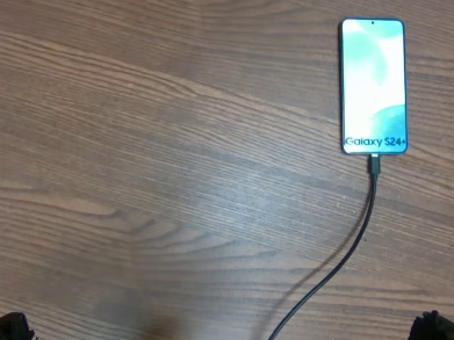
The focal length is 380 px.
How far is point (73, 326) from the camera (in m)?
0.406
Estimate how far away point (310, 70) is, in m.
0.432
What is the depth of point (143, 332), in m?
0.410
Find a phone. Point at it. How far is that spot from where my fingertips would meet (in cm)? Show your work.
Where the fingertips would meet: pixel (210, 336), depth ~ 9.5 cm
Phone: pixel (372, 35), depth ~ 42.8 cm
Forward = object depth - fingertip depth = 42.8 - 9.5 = 33.3 cm
Right of the fingertips ~ 18.1 cm
Down from the fingertips ~ -22.5 cm
Straight-line distance = sqrt(forward**2 + right**2 + down**2) = sqrt(33.3**2 + 18.1**2 + (-22.5)**2) = 44.1 cm
